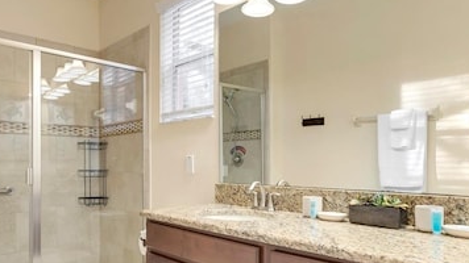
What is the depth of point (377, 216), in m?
1.43
